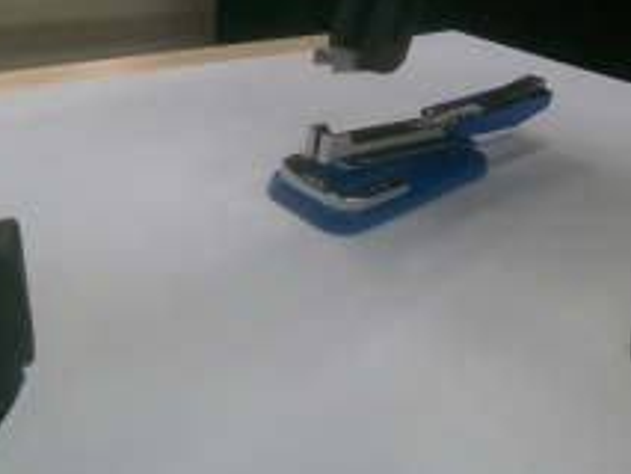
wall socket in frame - false
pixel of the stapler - 404,158
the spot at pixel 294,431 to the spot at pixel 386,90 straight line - 35 centimeters
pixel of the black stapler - not in the image
